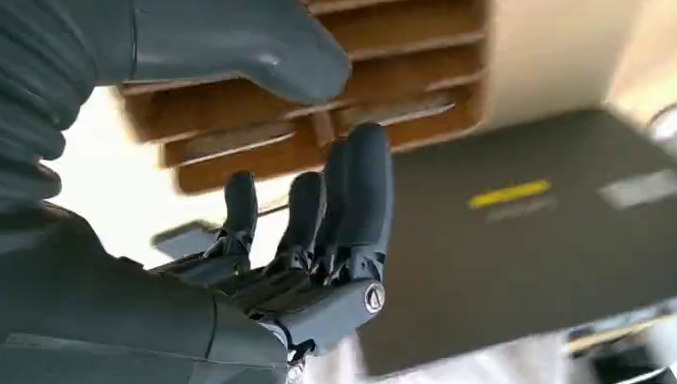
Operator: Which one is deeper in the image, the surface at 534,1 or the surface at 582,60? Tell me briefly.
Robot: The more distant is the surface at 582,60.
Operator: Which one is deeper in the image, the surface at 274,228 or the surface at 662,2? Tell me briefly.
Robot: The more distant is the surface at 274,228.
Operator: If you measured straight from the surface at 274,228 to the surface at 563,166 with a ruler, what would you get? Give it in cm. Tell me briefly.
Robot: About 36.1 centimetres apart.
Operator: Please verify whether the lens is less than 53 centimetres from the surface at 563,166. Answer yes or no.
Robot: yes
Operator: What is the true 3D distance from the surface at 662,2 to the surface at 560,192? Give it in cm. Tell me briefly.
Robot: It comes to 18.6 centimetres.
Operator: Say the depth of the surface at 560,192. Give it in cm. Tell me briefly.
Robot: Its depth is about 38.2 centimetres.
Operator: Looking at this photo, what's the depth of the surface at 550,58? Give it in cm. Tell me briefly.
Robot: Its depth is about 39.5 centimetres.
